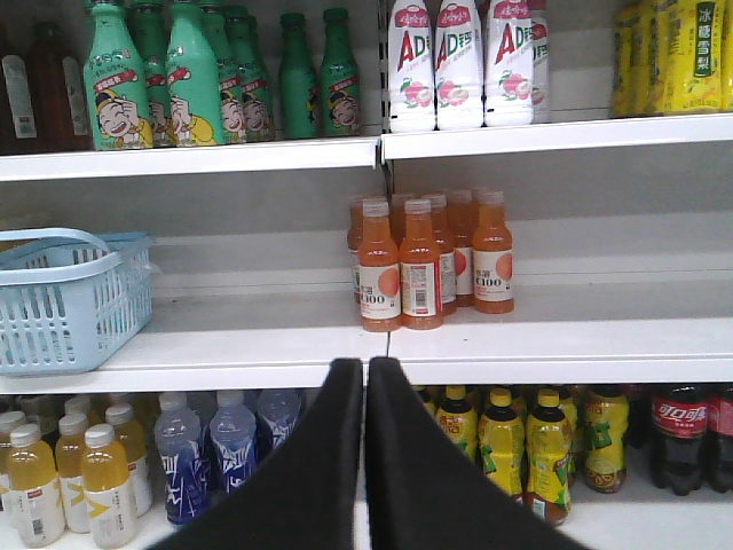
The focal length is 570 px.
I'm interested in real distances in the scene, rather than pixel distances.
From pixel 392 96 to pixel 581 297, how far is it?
19.00 inches

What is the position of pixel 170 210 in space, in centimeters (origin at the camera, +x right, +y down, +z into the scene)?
(-36.9, -9.3, 108.7)

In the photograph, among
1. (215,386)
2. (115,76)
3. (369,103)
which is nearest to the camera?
(115,76)

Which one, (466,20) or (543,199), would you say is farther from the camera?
(543,199)

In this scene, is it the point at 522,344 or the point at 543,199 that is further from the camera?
the point at 543,199

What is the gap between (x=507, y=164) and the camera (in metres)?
1.02

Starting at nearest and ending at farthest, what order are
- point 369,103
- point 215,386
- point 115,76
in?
1. point 115,76
2. point 215,386
3. point 369,103

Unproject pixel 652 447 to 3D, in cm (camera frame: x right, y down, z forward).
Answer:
(47.0, 30.7, 92.7)

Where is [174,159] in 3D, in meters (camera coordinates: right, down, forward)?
(-0.233, -0.123, 0.704)

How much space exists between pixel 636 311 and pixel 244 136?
0.66 meters

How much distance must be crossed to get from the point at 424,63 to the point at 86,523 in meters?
0.85

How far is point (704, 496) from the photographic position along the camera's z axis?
2.947 ft

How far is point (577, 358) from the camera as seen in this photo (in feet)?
2.41

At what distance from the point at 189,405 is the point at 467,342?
44.8 centimetres

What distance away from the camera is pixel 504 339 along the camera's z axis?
80.7 centimetres

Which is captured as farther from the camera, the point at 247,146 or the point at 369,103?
the point at 369,103

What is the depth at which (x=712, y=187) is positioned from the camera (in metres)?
0.99

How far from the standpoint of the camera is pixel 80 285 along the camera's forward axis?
0.74 meters

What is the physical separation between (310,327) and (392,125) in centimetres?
34.4

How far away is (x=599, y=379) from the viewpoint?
729mm

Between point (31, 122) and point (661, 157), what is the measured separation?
108.2 cm

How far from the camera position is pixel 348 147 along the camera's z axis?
2.254 feet

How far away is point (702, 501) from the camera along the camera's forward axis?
88.8 cm
